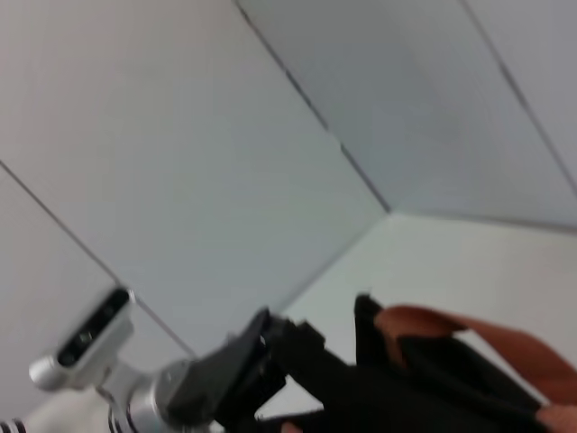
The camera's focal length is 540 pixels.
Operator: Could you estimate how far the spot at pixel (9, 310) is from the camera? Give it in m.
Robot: I'd estimate 0.744 metres.
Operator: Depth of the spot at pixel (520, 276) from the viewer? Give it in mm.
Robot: Depth: 580 millimetres.
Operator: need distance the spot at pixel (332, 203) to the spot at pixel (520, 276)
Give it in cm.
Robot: Around 37.6 centimetres, point to point.
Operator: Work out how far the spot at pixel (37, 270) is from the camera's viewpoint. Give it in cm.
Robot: About 74.9 centimetres from the camera.
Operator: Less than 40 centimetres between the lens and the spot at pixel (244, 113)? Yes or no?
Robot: No.
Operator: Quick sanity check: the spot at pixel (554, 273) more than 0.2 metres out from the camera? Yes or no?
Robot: Yes.
